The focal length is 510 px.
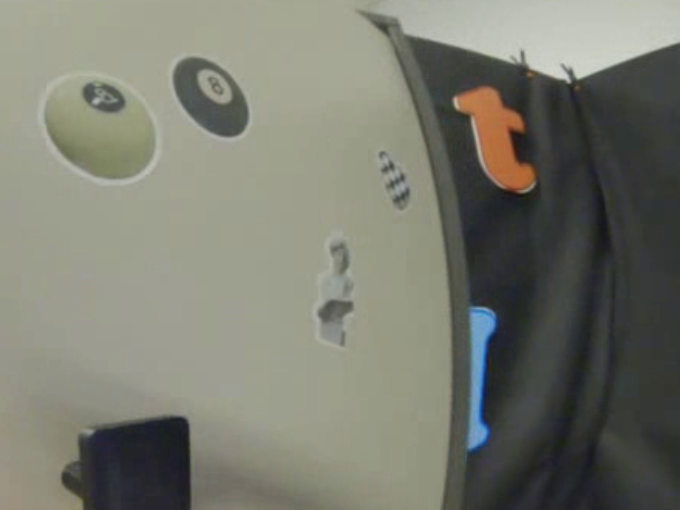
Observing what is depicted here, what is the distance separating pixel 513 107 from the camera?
126.3 centimetres

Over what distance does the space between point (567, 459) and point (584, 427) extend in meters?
0.103

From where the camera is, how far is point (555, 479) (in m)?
1.125

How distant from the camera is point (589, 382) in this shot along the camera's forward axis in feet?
3.841

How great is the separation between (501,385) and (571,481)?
40.4 centimetres

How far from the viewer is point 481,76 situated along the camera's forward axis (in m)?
1.246

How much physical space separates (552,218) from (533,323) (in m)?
0.307

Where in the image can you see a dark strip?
(448, 346)

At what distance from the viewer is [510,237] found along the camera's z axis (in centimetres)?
116.7

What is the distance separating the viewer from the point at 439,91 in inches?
46.14

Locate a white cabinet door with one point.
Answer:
(176, 314)

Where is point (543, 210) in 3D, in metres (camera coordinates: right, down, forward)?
(0.524, -0.155, 1.223)

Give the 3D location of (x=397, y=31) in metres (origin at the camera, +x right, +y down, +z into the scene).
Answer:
(0.087, -0.282, 0.509)

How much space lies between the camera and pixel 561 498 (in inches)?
44.45

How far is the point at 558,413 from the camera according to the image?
44.70 inches

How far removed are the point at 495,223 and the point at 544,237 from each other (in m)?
0.164
